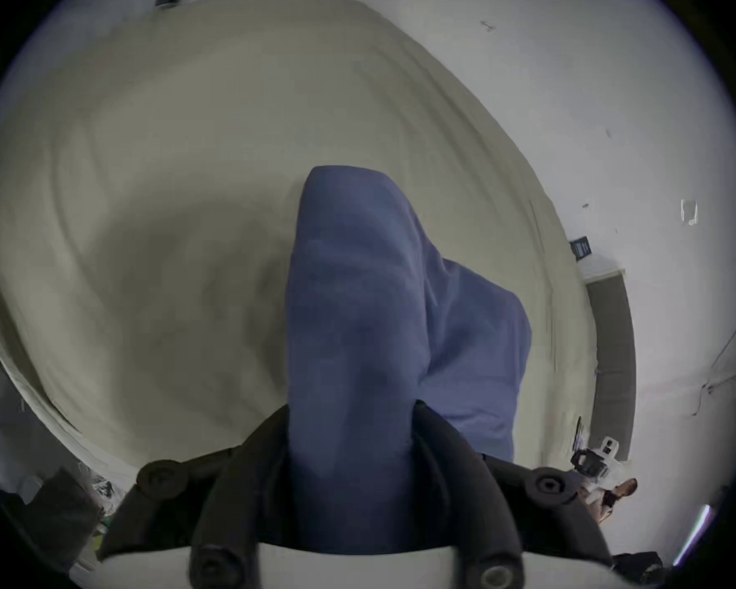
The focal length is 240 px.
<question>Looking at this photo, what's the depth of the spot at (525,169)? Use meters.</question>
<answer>0.644 m</answer>
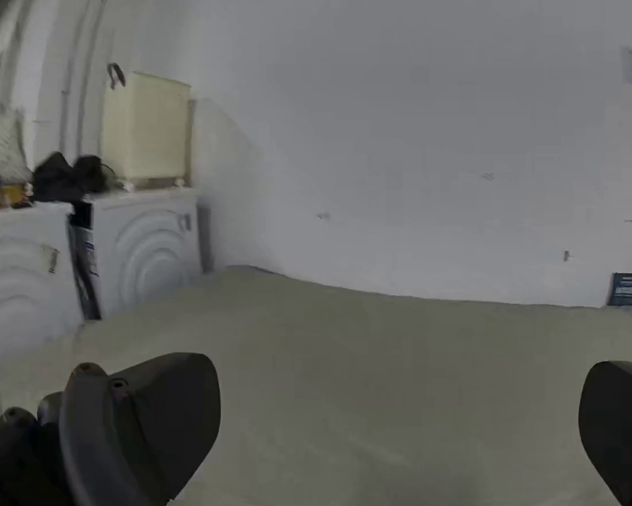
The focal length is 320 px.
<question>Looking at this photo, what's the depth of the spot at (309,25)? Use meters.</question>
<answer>1.177 m</answer>
